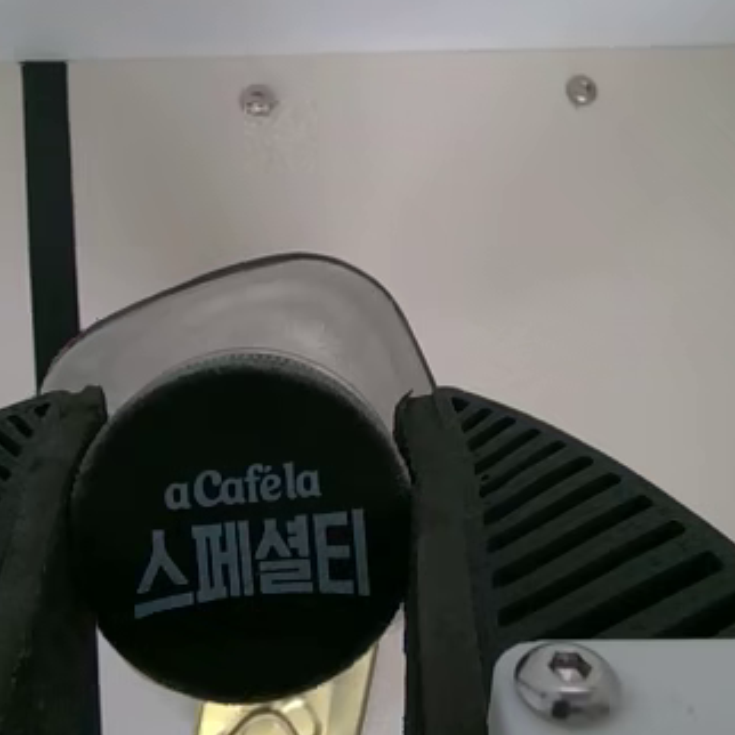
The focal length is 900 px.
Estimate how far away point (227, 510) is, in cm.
9.7
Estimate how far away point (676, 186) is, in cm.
39.0
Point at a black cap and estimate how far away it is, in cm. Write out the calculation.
Location: (243, 494)
Edge pixels: (240, 357), (240, 701)
Apparent span = 701 - 357 = 344 px
Real span ~ 3.8 cm
Depth = focal length * real span / apparent span = 900 * 3.8 / 344 = 9.9 cm
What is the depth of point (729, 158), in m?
0.395
